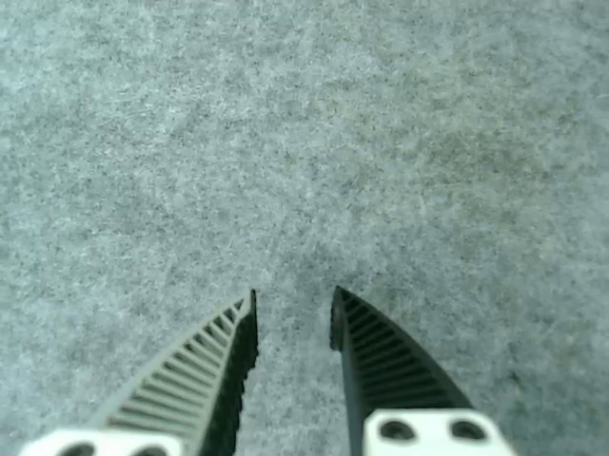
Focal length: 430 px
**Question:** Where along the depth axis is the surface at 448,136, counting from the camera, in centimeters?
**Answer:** It's 17.4 centimeters away.

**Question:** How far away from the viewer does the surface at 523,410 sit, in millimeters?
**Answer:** It's 157 millimeters away.

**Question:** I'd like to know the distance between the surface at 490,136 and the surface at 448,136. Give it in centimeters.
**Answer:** Approximately 1.7 centimeters.

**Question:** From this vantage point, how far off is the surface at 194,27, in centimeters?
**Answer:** Around 18.4 centimeters.

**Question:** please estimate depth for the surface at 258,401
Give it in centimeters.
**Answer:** Somewhere near 15.8 centimeters.

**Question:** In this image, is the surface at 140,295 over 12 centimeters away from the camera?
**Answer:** yep

